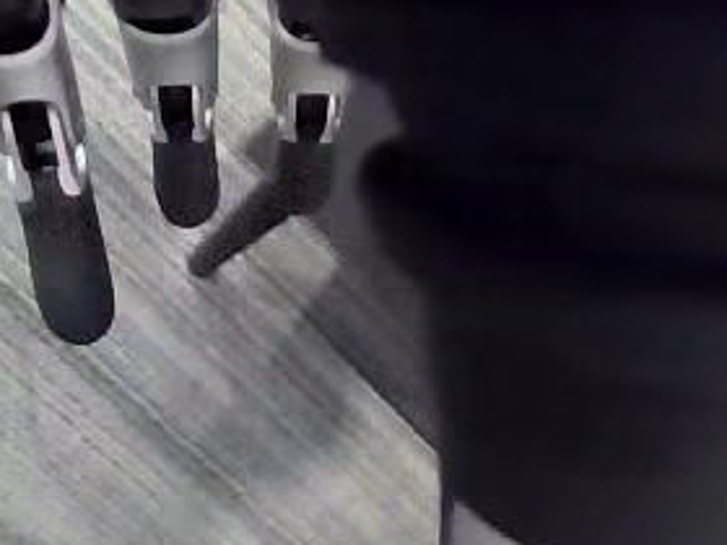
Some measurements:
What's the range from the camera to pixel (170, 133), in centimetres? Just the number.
16.8
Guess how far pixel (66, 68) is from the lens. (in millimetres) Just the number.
130
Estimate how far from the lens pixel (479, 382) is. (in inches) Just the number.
2.7
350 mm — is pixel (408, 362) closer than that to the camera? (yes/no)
No.
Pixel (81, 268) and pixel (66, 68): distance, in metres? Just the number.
0.038
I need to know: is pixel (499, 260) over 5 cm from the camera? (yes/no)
Yes.
